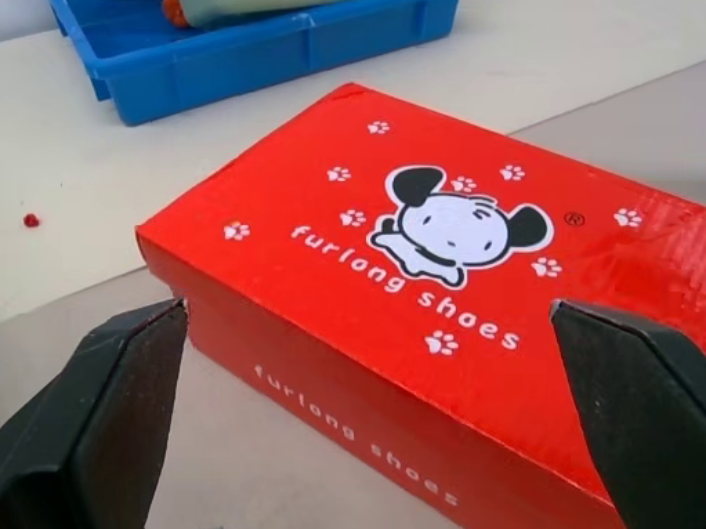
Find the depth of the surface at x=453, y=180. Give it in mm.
Somewhere near 253 millimetres.
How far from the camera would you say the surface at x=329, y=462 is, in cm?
Estimated at 23.9 centimetres.
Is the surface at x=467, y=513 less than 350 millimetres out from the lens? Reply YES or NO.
YES
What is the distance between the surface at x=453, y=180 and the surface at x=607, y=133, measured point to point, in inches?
~9.7 inches
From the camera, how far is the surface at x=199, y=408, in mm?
Somewhere near 256 millimetres.
